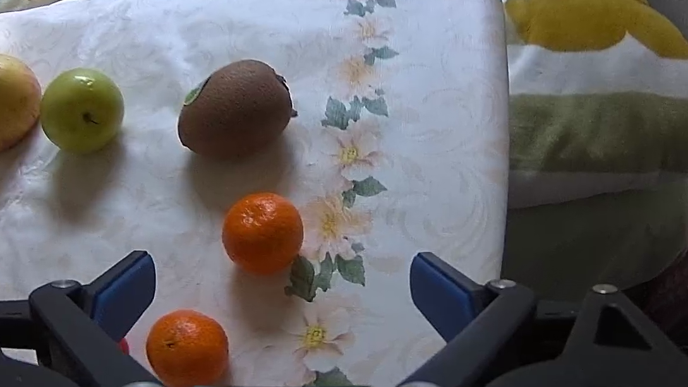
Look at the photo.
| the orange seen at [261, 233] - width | 0.035 metres |
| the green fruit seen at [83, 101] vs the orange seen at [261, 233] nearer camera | the orange |
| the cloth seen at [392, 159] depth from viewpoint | 0.235 metres |
